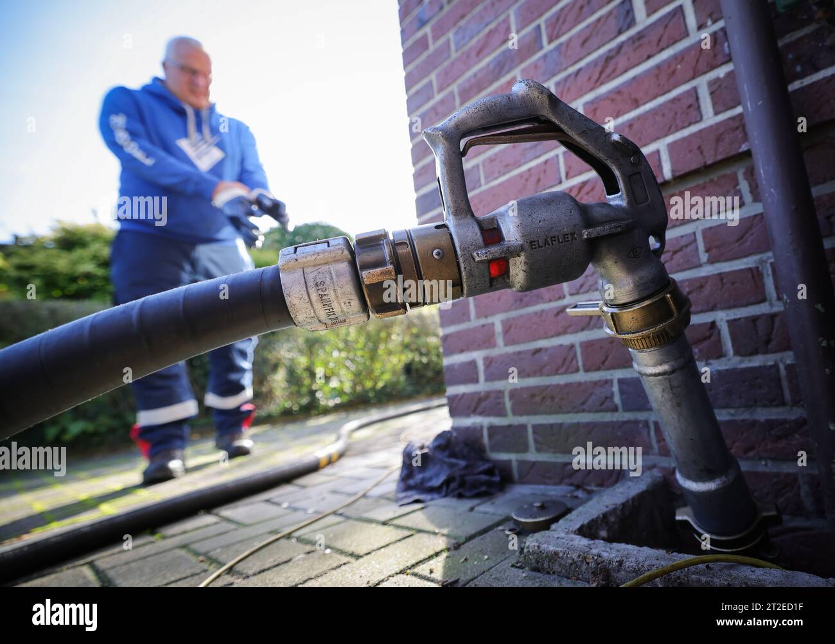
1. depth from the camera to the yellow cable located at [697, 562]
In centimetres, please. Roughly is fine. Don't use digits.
fifty-six centimetres
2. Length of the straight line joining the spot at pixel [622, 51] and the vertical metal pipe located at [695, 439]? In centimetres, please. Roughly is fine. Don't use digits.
sixty-seven centimetres
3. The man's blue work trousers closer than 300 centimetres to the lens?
yes
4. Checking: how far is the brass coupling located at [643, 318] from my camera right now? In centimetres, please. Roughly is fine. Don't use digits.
sixty-one centimetres
